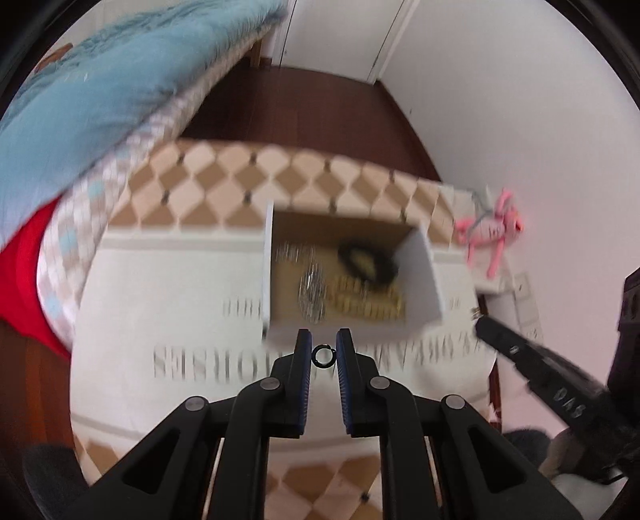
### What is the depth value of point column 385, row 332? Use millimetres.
251 mm.

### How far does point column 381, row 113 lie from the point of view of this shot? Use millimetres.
1464 mm.

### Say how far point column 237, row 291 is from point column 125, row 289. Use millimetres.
142 mm.

